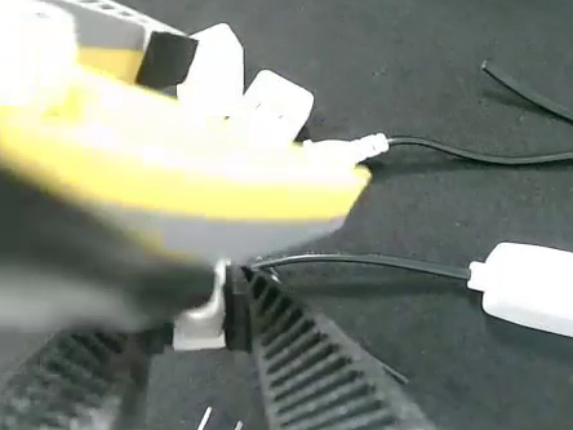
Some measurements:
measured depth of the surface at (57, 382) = 0.089 m.
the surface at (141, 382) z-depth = 0.099 m.
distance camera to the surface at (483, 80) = 0.318 m.
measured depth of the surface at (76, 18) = 0.122 m.
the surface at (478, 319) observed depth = 0.251 m.
